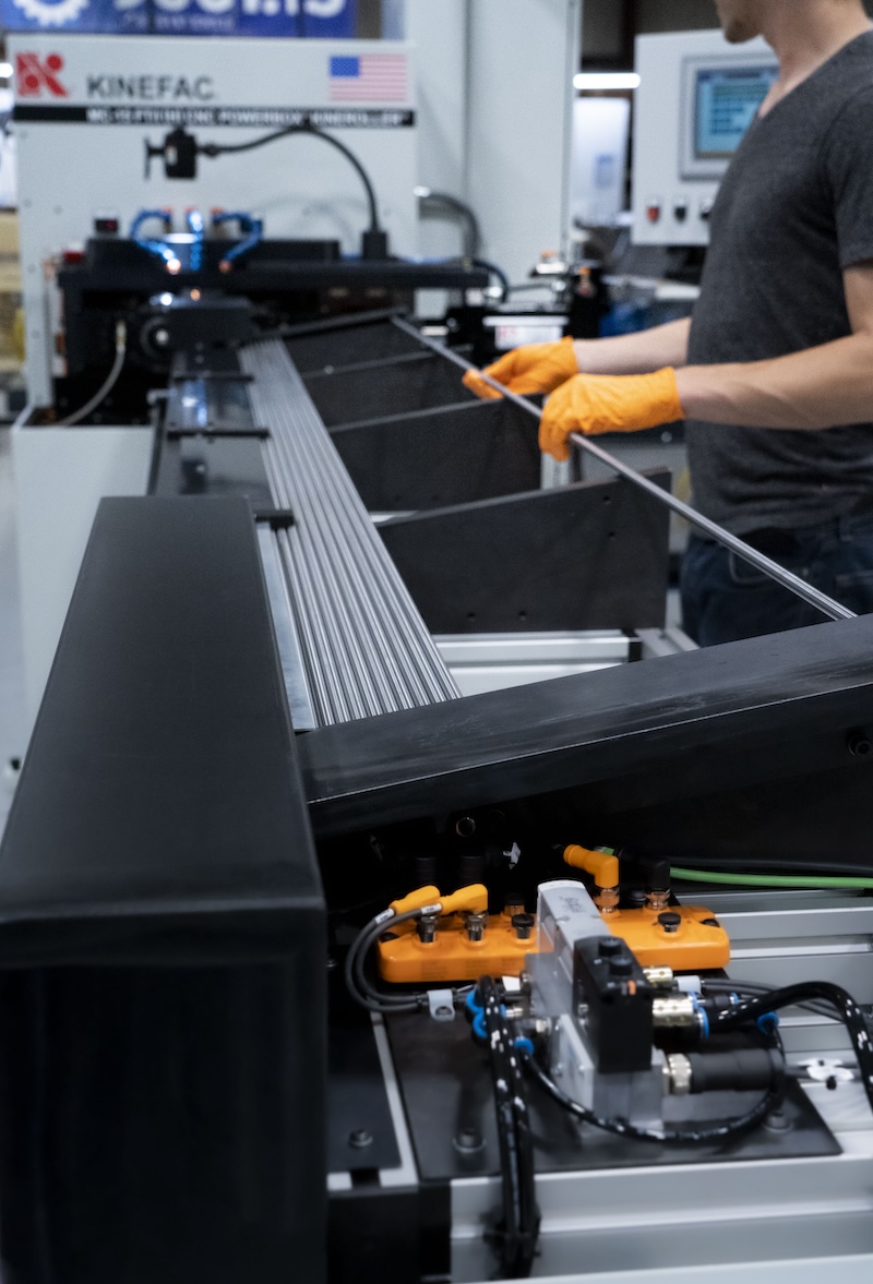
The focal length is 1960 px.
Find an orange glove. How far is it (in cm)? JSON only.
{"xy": [608, 407], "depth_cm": 259.2}
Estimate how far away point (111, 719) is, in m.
1.400
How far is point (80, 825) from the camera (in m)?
1.279
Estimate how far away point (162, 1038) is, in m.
1.216
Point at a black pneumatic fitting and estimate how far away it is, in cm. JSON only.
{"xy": [736, 1070], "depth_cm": 138.7}
